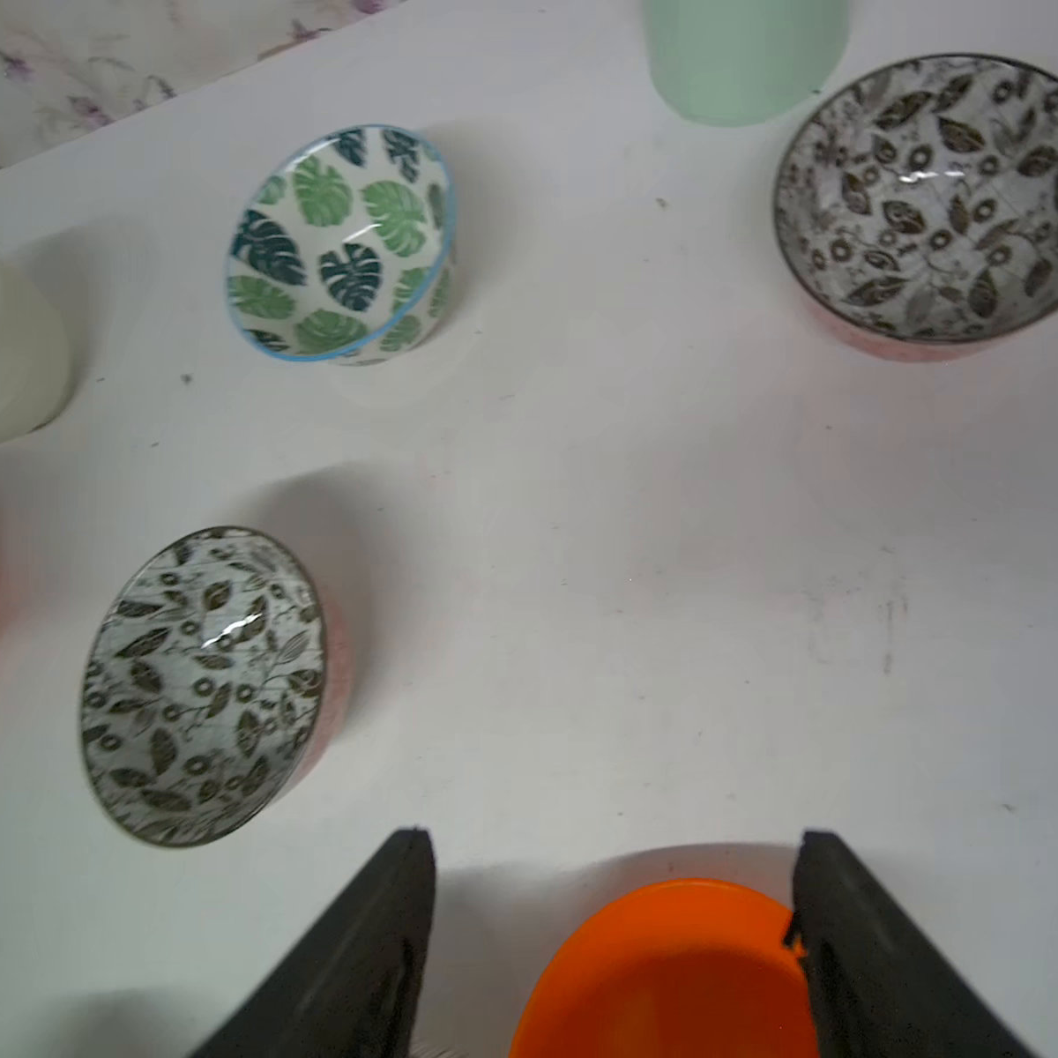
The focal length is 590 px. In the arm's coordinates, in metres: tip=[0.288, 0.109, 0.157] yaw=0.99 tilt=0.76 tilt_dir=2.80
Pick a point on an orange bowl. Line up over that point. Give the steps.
Orange bowl: pixel (675, 975)
Spot straight below the gripper: (688, 766)
Offset right in the picture ≈ -0.006 m
Offset up in the picture ≈ -0.069 m
Picture right, in the arm's axes = (cos(yaw), sin(yaw)) = (cos(0.99), sin(0.99)) = (0.549, 0.836)
Picture up, in the arm's axes = (-sin(yaw), cos(yaw)) = (-0.836, 0.549)
Move = offset right * picture right + offset up * picture up = -0.006 * (0.549, 0.836) + (-0.069) * (-0.836, 0.549) = (0.054, -0.043) m
Target = tip + move = (0.288, 0.109) + (0.054, -0.043) = (0.342, 0.066) m
Distance to move = sqrt(0.054^2 + (-0.043)^2) = 0.069 m
Already lined up (within 0.02 m)? 0.069 >= 0.02, so no
